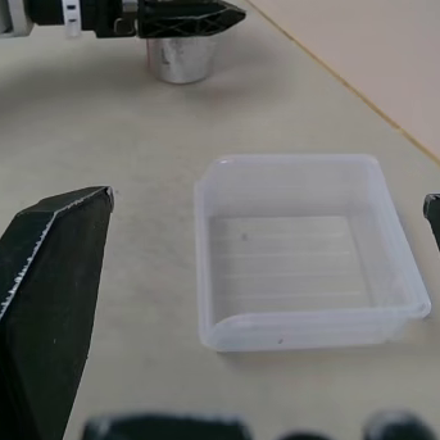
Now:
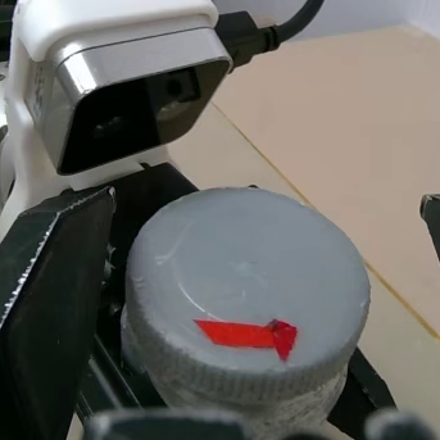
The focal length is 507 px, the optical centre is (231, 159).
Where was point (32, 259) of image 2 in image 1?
on the gripper
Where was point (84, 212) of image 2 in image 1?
on the gripper
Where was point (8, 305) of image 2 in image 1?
on the gripper
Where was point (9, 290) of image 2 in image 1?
on the gripper
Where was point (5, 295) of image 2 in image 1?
on the gripper
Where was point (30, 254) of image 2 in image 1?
on the gripper
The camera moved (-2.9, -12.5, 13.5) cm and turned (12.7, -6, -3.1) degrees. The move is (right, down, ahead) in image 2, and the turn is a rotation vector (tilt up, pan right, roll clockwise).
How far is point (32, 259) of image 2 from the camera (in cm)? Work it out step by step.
Same point in image 1: it moves with the camera, so can't triangulate
Depth ≈ 6.6 cm
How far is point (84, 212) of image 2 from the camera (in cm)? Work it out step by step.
Same point in image 1: it moves with the camera, so can't triangulate
Depth ≈ 8.0 cm
